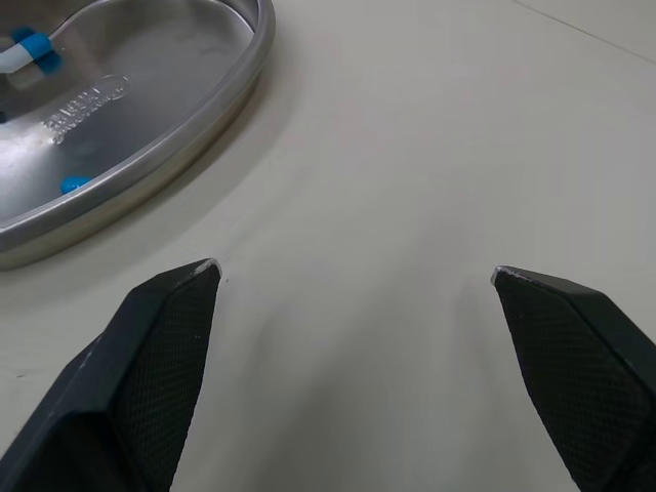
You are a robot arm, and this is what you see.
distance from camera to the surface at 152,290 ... 2.9 in
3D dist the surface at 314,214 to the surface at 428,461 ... 3.2 in
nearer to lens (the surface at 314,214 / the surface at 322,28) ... the surface at 314,214
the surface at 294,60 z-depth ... 6.8 in
